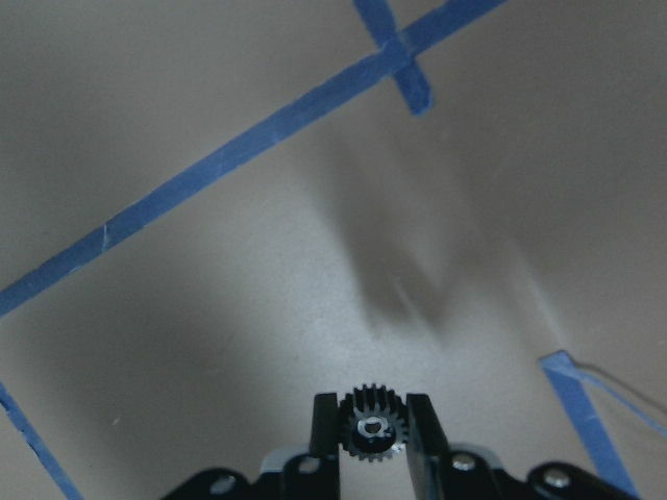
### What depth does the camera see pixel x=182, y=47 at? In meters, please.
About 0.178 meters.

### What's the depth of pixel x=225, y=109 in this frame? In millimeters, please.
About 181 millimeters.

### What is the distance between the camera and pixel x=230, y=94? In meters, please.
About 0.179 meters.

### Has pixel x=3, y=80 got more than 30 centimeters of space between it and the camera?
No.

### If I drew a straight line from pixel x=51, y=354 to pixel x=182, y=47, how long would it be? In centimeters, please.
About 15.3 centimeters.

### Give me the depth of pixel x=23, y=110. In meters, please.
About 0.197 meters.

